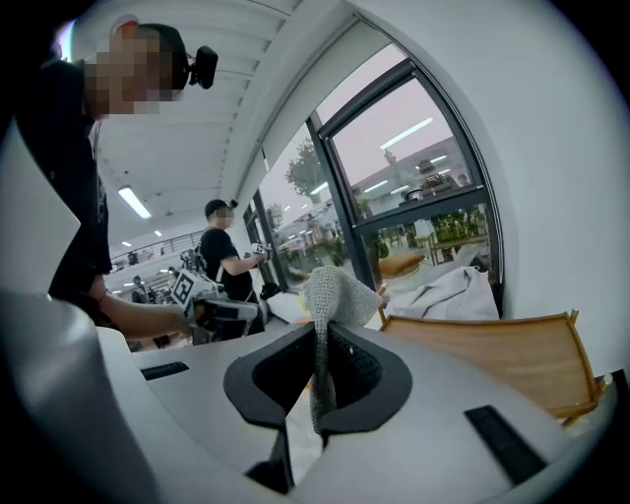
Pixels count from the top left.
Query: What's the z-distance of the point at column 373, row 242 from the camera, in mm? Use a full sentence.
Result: The distance between the lens and the point at column 373, row 242 is 1204 millimetres.
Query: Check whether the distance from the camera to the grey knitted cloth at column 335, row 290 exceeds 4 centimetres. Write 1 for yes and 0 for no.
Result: 1
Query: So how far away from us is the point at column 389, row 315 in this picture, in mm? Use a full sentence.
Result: The estimated depth of the point at column 389, row 315 from the camera is 548 millimetres.
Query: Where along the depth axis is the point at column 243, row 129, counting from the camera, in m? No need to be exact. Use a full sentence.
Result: The z-distance from the camera to the point at column 243, row 129 is 1.45 metres.
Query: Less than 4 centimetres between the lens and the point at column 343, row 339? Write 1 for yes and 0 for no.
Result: 0
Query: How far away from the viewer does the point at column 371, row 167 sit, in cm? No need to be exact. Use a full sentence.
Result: From the lens, the point at column 371, row 167 is about 90 centimetres away.
